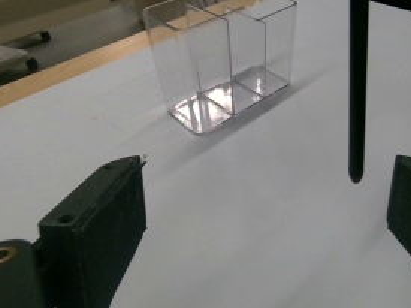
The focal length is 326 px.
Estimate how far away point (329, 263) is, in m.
0.205
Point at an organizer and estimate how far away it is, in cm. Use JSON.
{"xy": [221, 53], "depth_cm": 26.4}
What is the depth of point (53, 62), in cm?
169.1
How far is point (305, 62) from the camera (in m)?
0.384
